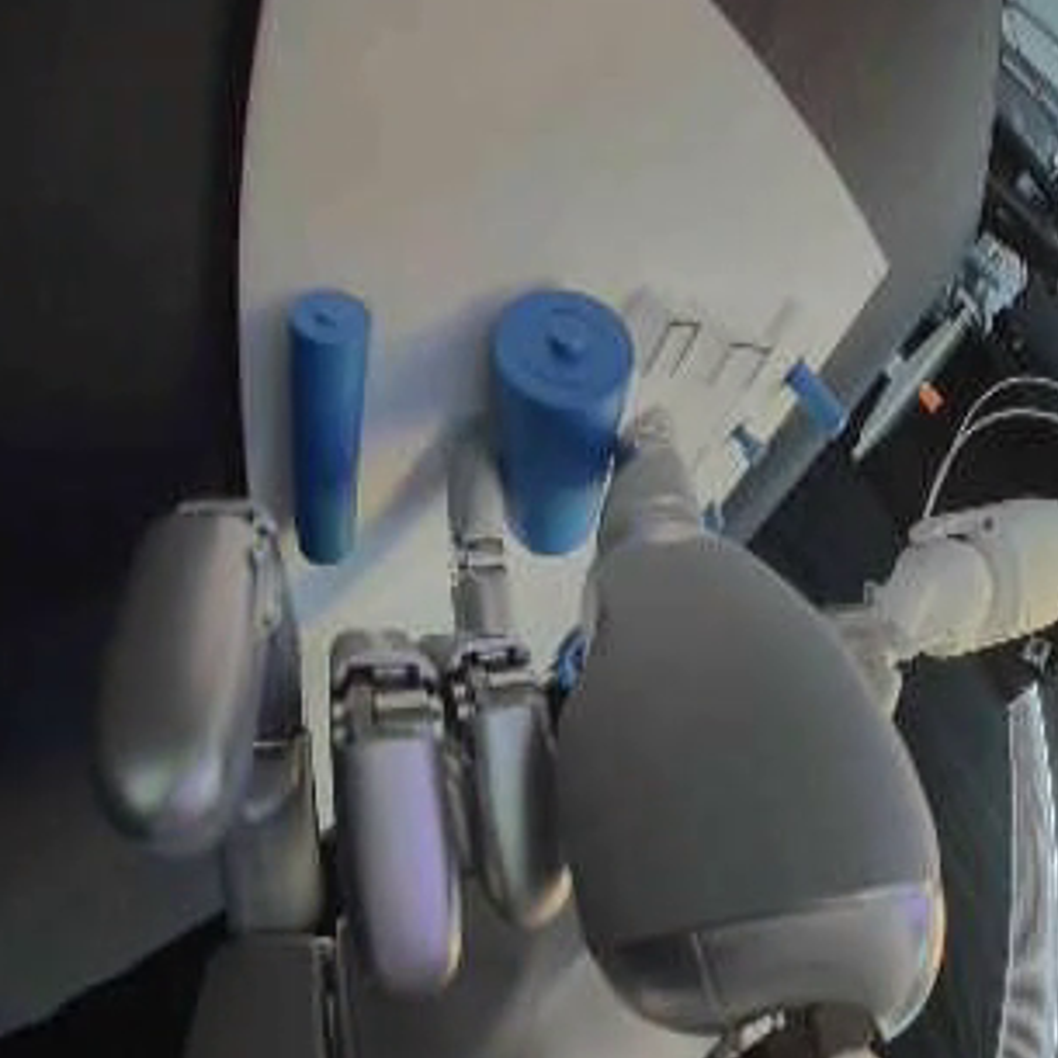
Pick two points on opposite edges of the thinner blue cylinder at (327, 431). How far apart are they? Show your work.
Physical span: about 4.6 cm
Edges: (327, 293), (327, 563)
Apparent span = 563 - 293 = 270 px
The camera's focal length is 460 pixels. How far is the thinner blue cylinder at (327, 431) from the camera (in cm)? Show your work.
Distance from the camera = focal length * physical span / apparent span = 460 * 4.6 / 270 = 7.8 cm
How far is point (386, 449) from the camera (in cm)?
11.0
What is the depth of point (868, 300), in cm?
30.0
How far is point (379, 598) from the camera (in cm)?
15.2
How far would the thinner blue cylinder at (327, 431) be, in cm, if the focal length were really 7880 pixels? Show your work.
Distance from the camera = focal length * physical span / apparent span = 7880 * 4.6 / 270 = 134.3 cm
